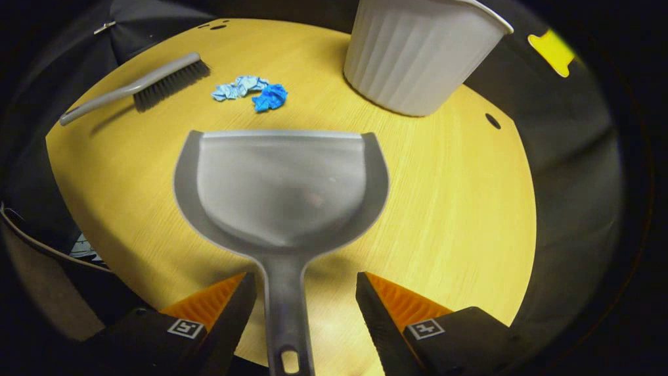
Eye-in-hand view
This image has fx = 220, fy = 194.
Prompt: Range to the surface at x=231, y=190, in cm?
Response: Roughly 18.4 centimetres.

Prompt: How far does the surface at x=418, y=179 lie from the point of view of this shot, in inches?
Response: Roughly 9.6 inches.

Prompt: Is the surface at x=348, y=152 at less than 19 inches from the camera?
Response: Yes.

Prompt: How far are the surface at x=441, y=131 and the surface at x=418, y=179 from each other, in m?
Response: Roughly 0.132 metres.

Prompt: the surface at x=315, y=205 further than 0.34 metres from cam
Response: No.

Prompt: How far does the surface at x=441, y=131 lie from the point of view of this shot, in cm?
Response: Roughly 30.1 centimetres.

